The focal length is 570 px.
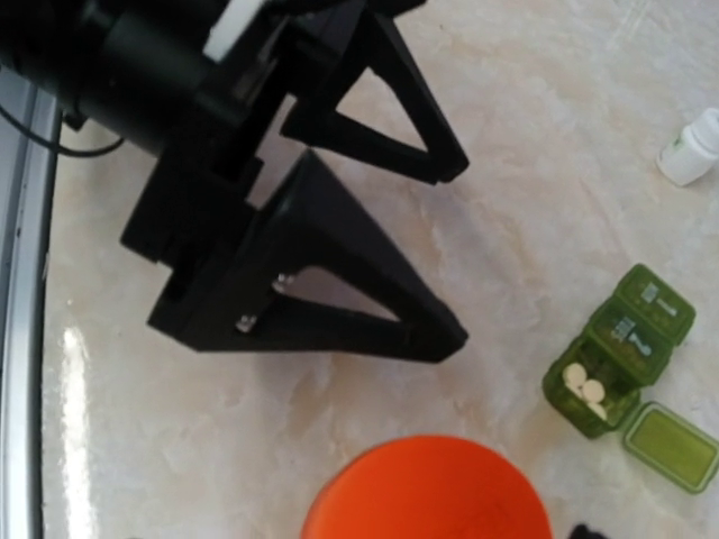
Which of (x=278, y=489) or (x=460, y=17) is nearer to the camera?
(x=278, y=489)

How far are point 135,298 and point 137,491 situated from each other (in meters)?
0.086

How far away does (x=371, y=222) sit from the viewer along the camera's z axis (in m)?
0.141

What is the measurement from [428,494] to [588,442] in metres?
0.165

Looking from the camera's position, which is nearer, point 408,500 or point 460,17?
point 408,500

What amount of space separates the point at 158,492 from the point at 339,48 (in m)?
0.173

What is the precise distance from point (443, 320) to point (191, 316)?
0.068m

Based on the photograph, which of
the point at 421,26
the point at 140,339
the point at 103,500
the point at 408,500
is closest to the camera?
the point at 408,500

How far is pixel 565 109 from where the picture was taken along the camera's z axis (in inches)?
14.44

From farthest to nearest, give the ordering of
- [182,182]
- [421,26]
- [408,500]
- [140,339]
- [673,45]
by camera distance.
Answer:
[673,45], [421,26], [140,339], [182,182], [408,500]

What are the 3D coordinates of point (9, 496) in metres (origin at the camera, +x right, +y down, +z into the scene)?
(-0.133, 0.088, 0.193)

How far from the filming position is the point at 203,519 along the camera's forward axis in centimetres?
20.4

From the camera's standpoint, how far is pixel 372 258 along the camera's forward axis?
137 millimetres

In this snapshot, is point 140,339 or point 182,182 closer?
point 182,182

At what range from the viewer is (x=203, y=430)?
0.222m

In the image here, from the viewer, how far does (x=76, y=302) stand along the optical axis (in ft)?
0.794

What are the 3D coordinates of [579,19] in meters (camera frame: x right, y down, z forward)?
(0.188, -0.209, 0.438)

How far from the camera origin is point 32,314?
235mm

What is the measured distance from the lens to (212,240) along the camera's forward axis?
6.09 inches

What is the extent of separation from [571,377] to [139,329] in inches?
7.66

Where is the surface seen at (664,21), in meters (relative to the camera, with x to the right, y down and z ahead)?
(0.289, -0.231, 0.470)

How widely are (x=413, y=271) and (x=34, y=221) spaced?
206mm

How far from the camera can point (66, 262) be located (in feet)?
0.827
